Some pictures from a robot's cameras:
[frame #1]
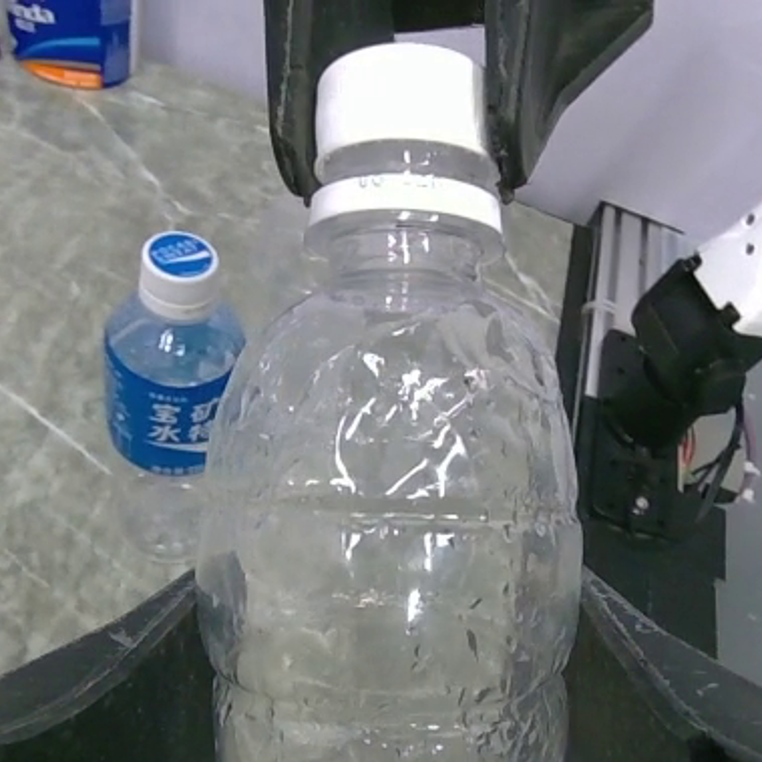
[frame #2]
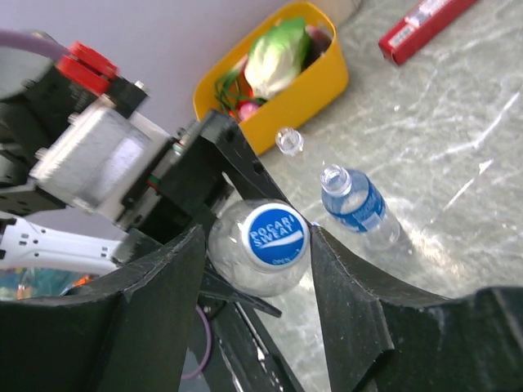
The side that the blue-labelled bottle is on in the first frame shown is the left.
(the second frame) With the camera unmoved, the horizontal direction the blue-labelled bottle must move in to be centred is left.
